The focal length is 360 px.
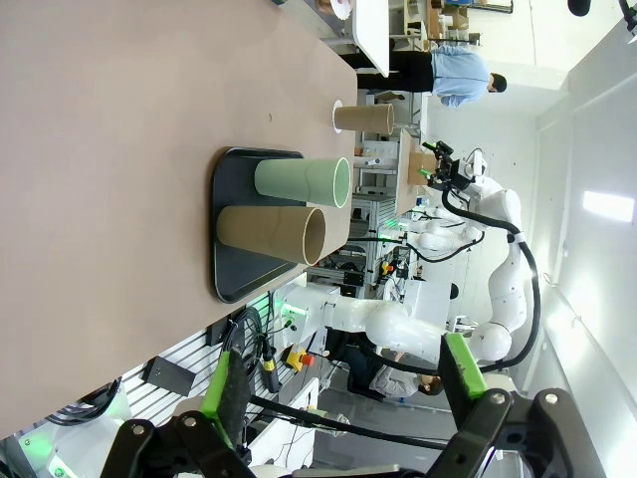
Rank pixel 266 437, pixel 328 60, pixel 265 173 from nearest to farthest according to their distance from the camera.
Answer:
pixel 265 173
pixel 328 60
pixel 266 437

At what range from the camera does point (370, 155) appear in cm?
292.1

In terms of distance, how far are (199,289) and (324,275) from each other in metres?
2.22

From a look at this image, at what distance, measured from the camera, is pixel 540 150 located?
4.30 metres

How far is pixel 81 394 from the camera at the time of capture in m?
0.34

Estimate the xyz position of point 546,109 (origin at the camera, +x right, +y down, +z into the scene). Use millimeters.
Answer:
(3113, -1821, 3959)

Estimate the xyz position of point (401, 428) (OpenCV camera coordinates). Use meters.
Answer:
(1.006, 2.224, 3.851)

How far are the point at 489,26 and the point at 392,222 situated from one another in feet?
12.50

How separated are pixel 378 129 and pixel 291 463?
124.0 cm

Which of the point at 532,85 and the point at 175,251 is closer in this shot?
the point at 175,251

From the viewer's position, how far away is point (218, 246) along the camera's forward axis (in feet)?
1.87

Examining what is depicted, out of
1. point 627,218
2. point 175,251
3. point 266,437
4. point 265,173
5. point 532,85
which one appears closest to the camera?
point 175,251

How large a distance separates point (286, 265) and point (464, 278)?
440.7 cm

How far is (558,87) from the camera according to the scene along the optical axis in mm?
3538

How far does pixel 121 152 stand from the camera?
0.37m

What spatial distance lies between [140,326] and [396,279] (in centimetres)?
255.4

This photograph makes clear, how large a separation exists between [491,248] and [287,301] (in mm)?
4129

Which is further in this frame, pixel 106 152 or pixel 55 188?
pixel 106 152

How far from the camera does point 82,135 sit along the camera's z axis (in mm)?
311

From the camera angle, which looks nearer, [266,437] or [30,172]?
[30,172]

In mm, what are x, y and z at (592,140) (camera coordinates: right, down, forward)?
(2964, -1102, 2961)

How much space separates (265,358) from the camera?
103.1cm

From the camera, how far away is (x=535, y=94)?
12.516 feet
